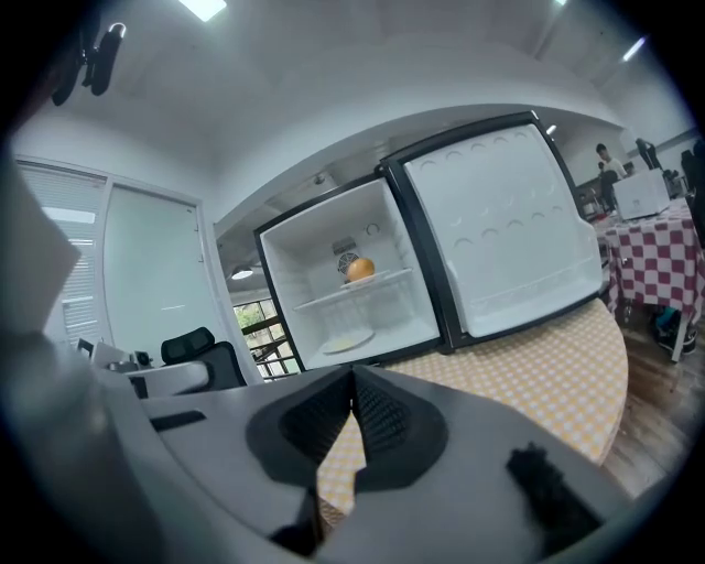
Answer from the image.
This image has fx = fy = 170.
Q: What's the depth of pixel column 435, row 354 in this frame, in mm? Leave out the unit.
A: 360
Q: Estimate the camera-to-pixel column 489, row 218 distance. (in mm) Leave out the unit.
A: 252
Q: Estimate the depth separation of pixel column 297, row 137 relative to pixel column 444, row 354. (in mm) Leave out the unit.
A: 840
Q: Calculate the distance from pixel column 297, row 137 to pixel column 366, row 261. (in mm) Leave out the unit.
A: 1551
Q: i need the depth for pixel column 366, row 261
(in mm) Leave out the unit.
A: 464
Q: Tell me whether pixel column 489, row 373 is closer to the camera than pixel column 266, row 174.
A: Yep
